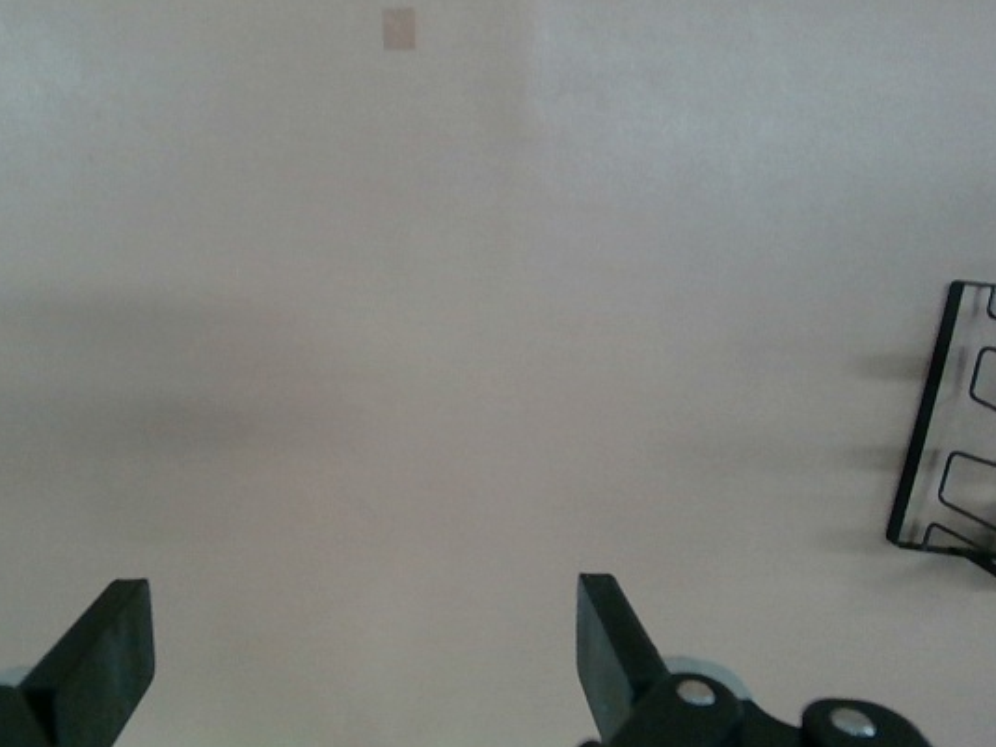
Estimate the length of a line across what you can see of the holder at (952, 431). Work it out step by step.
Physical span ≈ 21.3 cm
Edges: (944, 302), (944, 554)
Apparent span = 554 − 302 = 252 px
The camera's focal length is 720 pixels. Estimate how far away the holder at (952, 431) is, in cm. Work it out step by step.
Distance = focal length × physical span ÷ apparent span = 720 × 21.3 ÷ 252 = 60.9 cm
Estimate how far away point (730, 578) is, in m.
0.612
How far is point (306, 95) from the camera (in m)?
0.539
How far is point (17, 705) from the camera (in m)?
0.105
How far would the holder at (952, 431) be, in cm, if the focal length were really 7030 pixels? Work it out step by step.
Distance = focal length × physical span ÷ apparent span = 7030 × 21.3 ÷ 252 = 594.2 cm
